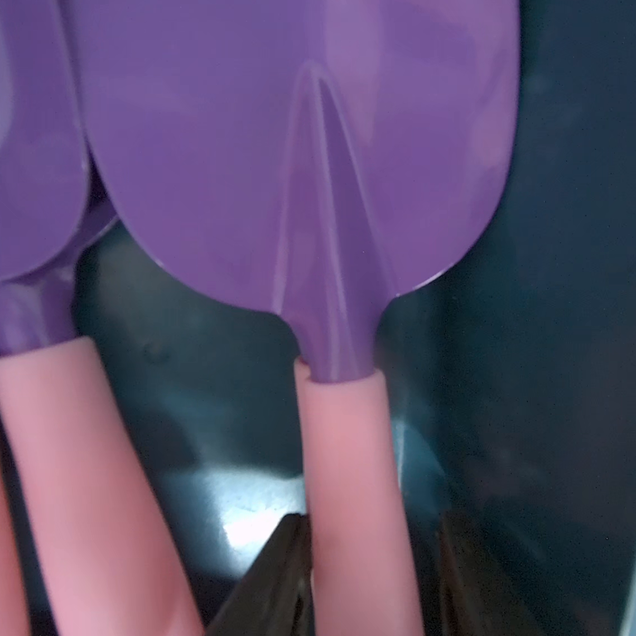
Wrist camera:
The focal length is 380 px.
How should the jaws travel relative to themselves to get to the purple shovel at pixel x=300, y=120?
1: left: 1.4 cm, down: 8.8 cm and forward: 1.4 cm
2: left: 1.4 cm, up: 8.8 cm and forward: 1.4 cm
2
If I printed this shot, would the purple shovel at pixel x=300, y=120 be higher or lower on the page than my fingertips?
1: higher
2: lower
1
